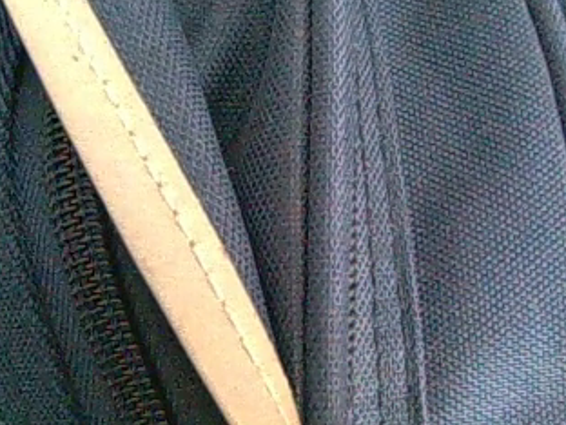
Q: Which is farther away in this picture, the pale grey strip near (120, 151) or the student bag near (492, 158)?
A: My answer is the student bag.
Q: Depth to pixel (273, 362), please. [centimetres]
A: Around 7.5 centimeters.
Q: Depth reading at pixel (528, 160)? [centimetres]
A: The camera is 10.2 centimeters from pixel (528, 160).
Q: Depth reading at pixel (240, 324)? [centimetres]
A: The camera is 7.0 centimeters from pixel (240, 324).
